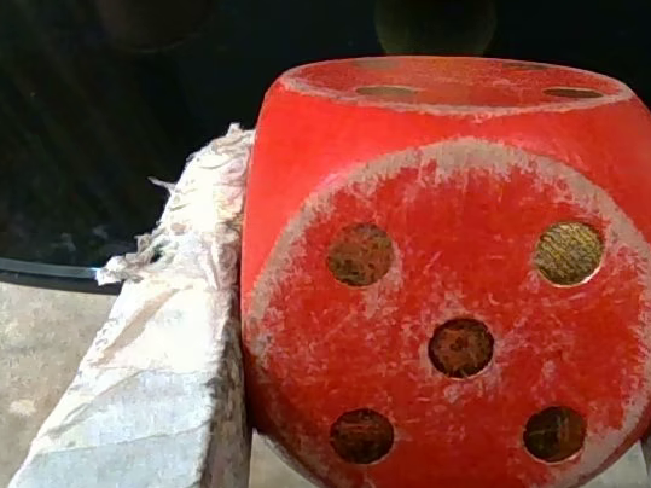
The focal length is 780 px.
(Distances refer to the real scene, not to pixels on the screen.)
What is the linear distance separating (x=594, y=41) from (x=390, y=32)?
0.323 feet

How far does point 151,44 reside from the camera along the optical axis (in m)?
0.400

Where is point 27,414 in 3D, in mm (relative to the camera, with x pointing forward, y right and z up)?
(785, -291, -167)

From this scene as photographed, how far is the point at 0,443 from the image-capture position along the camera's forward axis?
30.47 inches

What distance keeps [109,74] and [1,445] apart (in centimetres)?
51.3

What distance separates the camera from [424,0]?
1.272ft

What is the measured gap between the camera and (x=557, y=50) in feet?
1.178

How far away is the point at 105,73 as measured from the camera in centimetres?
39.4

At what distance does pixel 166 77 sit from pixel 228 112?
42 mm

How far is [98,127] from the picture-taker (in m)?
0.376

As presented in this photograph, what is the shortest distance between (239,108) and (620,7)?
0.191 meters

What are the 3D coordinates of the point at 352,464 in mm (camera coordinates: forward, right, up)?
(99, 3, -28)

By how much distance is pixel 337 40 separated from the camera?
38.1 centimetres

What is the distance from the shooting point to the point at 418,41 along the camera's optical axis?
37.4 centimetres

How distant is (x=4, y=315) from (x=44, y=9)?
0.503 m

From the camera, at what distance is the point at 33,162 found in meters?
0.371

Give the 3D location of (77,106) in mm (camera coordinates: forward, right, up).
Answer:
(385, -121, 67)
